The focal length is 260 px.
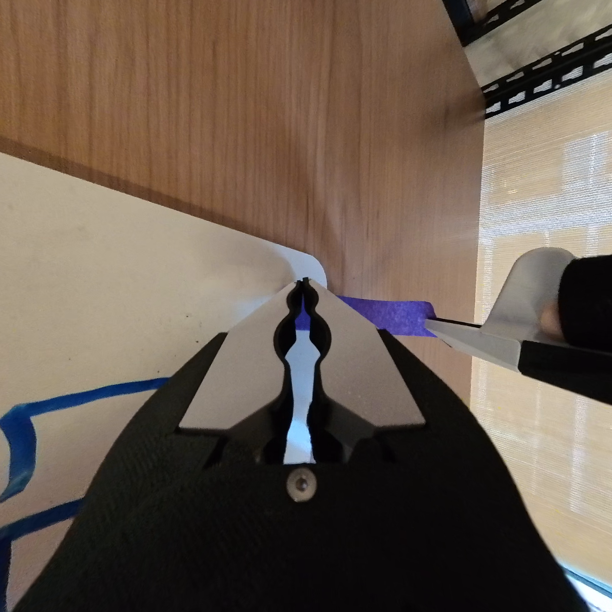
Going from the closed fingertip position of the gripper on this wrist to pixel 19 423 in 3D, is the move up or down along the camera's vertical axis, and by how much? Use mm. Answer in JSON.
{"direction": "down", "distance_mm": 49}

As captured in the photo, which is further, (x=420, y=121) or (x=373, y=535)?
(x=420, y=121)

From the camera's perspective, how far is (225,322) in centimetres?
12.5

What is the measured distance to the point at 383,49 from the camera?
21.3 cm

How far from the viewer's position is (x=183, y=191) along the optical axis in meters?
0.111

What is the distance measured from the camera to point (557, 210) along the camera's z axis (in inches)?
14.67

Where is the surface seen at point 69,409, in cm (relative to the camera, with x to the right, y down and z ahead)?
(-8.0, 3.5, 8.6)

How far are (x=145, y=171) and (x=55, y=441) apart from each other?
101 mm

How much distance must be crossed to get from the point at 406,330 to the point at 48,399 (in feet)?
0.587

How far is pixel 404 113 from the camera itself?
0.795ft

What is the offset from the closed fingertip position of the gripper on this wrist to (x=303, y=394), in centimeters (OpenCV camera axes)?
(0.0, 7.1, 1.3)

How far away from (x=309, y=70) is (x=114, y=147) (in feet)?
0.423

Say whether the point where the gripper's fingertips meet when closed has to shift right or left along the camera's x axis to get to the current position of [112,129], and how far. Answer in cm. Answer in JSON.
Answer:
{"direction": "left", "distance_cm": 6.9}

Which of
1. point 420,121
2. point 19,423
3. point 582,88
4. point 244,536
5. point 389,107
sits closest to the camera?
point 244,536

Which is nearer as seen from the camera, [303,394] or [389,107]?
[303,394]

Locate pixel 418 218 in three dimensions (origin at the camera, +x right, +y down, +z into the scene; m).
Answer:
(0.121, -0.094, 0.275)

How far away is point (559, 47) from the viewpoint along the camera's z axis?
14.46 inches

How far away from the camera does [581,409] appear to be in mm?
361

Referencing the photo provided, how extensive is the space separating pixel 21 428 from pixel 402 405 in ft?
0.375

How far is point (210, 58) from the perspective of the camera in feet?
0.381

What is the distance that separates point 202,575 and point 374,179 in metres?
0.238

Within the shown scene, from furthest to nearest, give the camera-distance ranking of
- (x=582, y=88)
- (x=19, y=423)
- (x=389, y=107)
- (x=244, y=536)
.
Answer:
(x=582, y=88) > (x=389, y=107) > (x=19, y=423) > (x=244, y=536)

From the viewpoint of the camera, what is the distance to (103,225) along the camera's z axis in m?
0.091

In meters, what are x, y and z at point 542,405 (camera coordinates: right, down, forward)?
(0.359, 0.151, 0.389)

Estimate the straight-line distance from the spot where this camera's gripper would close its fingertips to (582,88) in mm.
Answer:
520

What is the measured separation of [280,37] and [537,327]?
0.655 feet

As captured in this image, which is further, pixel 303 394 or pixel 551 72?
pixel 551 72
